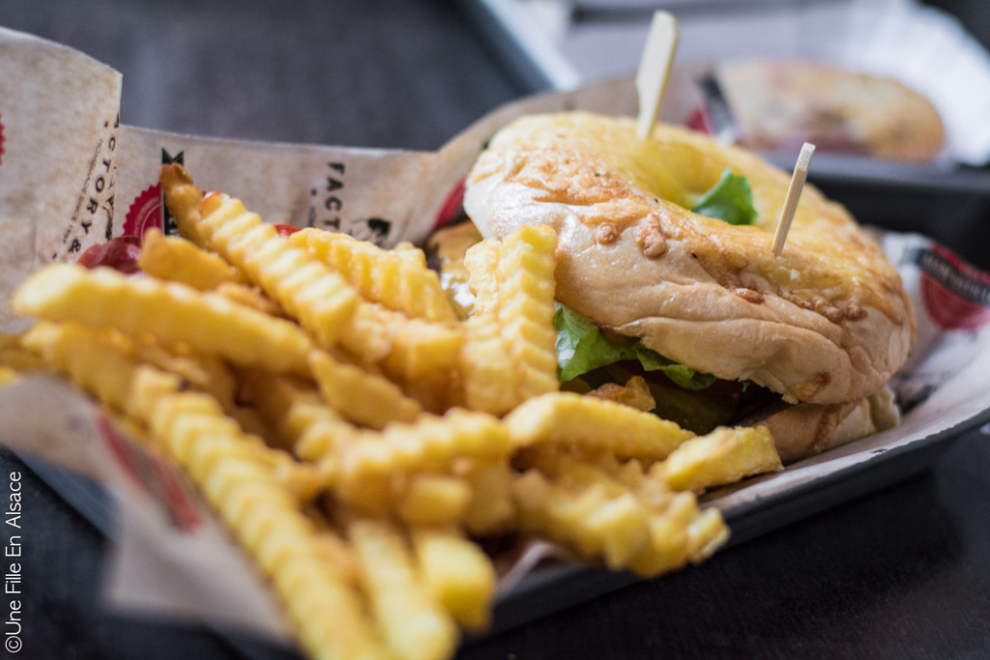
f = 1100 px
[request] Does the gap between the lens and the crinkle-cut french fry located at (x=164, y=314) exceed 0.5 meters?
[reply] No.
[request] Can you measure pixel (x=740, y=289) to the bagel sandwich located at (x=702, y=278)? A rough figure will do.
[reply] Close to 0.01 meters.
[request] Checking: how far is the wooden skewer located at (x=655, y=70) from my camera right now? A rough figure will do.
[reply] Estimated at 0.32 meters.
[request] What distance is the lettuce leaf located at (x=609, y=351) from the camera at? A rough figure will do.
[reply] 0.27 meters.
[request] How far back from the lens is pixel (x=797, y=334)? A rough figure will do.
[reply] The camera is 0.27 meters from pixel (x=797, y=334).
[request] Where along the depth axis is the bagel sandwich located at (x=702, y=278), counting from the camera? A rough figure will do.
[reply] I'd say 0.27 meters.
[request] what's the real distance the crinkle-cut french fry located at (x=164, y=314) to the lettuce leaf located at (x=609, y=351)
A rough figure will do.
[reply] I'd say 0.11 meters.
